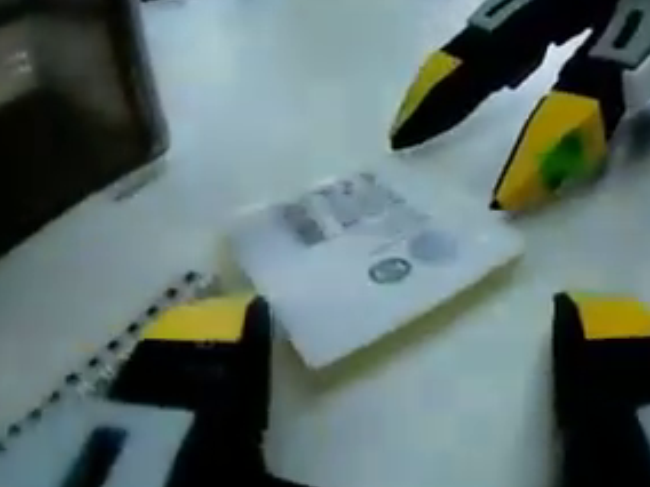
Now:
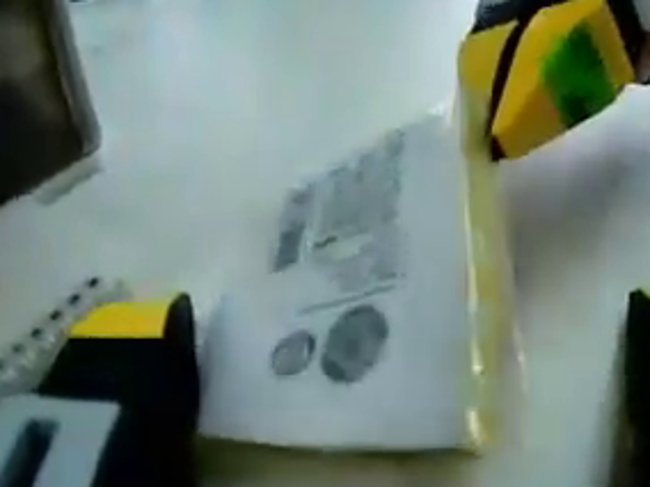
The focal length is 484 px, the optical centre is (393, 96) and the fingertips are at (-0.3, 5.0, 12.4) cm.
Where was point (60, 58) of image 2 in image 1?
[133, 61]
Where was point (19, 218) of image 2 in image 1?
[93, 216]
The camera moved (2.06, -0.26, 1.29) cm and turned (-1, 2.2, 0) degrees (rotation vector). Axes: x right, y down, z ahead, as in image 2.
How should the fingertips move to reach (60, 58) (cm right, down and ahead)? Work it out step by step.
Same point in image 1: (133, 61)
Lens distortion: too large to triangulate
Depth: about 17.0 cm
Right of the camera: about -14.2 cm
Down from the camera: about -1.6 cm
Offset = (right, down, depth) - fingertips = (-14.2, -1.6, 17.0) - (-0.3, 5.0, 12.4) = (-13.9, -6.6, 4.6) cm
Between the fingers? no
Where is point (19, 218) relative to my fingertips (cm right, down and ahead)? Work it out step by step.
Same point in image 1: (93, 216)
Lens distortion: too large to triangulate
Depth: about 14.6 cm
Right of the camera: about -15.0 cm
Down from the camera: about 4.9 cm
Offset = (right, down, depth) - fingertips = (-15.0, 4.9, 14.6) - (-0.3, 5.0, 12.4) = (-14.7, -0.1, 2.2) cm
Between the fingers? no
